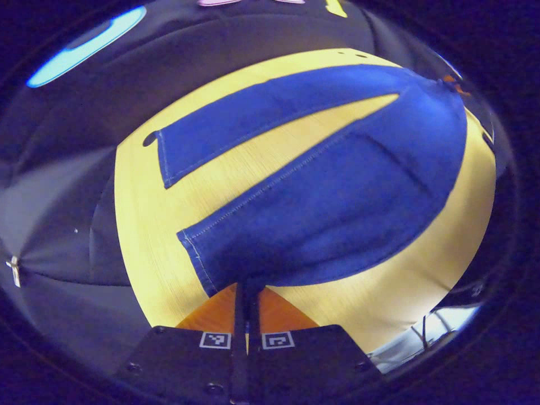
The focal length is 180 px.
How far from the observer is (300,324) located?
75mm

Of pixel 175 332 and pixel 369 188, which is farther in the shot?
pixel 369 188

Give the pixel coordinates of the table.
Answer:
(151,225)

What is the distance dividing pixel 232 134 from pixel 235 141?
1.9cm

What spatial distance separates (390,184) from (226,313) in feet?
0.705

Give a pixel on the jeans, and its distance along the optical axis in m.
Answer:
(337, 191), 0.188 m

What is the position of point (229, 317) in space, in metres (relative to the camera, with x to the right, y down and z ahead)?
(-0.020, 0.075, 0.081)

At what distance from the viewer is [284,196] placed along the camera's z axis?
19.5 centimetres

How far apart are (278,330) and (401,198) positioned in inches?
7.66

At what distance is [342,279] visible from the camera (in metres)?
0.153

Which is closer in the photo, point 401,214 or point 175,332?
point 175,332

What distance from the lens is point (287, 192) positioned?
19.6cm

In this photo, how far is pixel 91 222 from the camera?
0.350 metres

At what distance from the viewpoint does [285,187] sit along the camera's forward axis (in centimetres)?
19.7

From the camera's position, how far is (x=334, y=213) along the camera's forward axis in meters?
0.179

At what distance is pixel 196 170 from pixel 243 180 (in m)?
0.076

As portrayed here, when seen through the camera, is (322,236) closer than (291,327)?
No

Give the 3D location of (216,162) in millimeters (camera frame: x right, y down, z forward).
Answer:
(-70, -62, 227)

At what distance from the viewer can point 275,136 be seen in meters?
0.225
